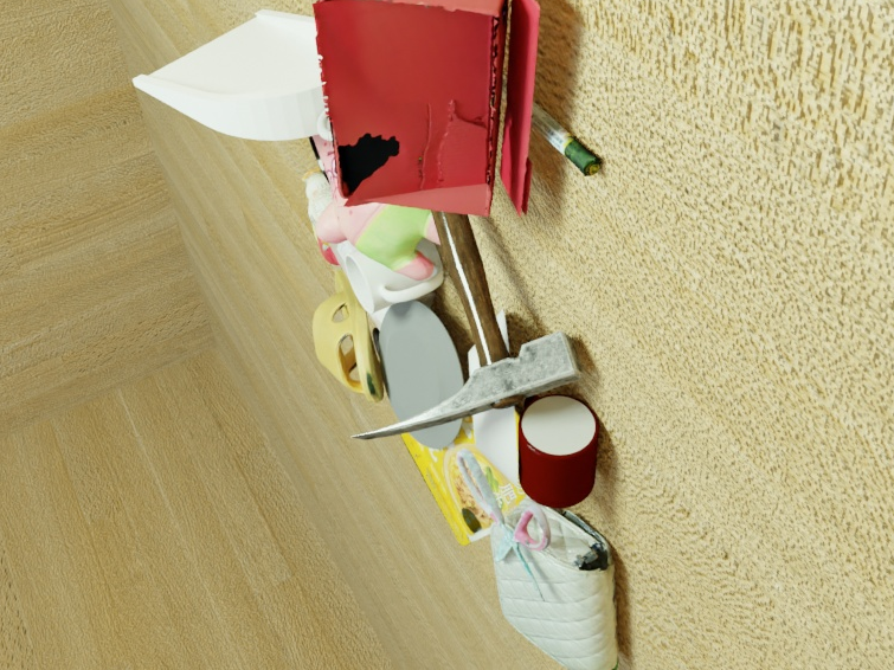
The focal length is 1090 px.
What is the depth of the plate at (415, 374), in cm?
126.2
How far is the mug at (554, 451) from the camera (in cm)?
102.6
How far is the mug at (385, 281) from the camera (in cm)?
122.9
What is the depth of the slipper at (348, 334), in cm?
141.8
